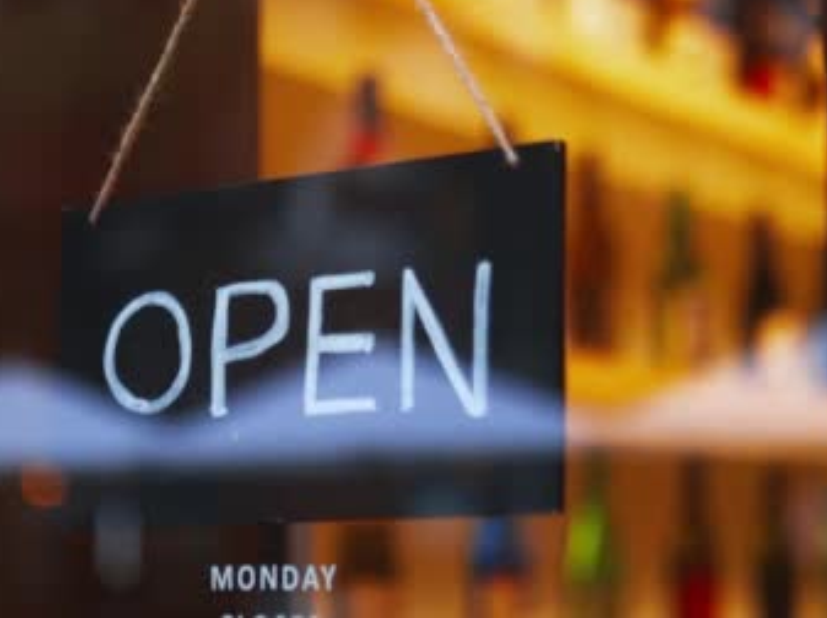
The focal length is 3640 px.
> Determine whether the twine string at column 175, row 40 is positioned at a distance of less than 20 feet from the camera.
yes
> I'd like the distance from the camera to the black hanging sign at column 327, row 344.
about 5.9 feet
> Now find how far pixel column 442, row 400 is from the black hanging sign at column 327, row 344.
about 0.3 feet
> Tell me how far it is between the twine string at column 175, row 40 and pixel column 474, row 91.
about 0.7 feet
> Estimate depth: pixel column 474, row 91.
about 5.8 feet
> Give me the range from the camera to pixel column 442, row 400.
about 5.7 feet
